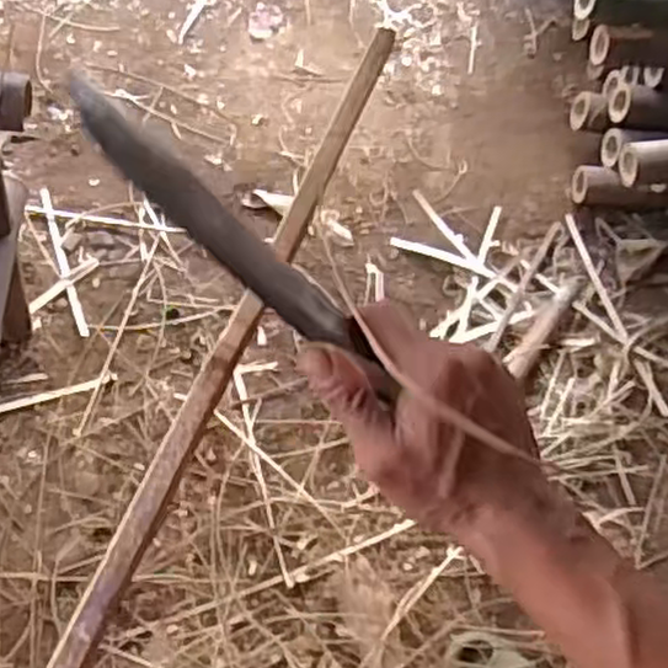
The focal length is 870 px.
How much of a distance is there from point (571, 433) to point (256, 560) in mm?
583

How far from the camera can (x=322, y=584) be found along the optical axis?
1396 millimetres

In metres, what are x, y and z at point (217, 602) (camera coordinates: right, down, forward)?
(-0.183, 0.394, 1.312)

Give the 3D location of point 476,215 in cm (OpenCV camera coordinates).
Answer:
(26.7, -24.0, 177.9)

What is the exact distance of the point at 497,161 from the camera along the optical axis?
1.866 m

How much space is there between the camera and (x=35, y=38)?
175.9cm

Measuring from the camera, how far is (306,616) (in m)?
1.375

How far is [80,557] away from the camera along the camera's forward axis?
4.349 feet

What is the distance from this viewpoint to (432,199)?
1.777m

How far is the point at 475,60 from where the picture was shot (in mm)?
1973

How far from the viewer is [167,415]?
1.452m

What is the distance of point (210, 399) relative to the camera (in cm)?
37.9

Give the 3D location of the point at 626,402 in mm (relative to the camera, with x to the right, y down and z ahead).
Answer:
(491, 112, 1637)
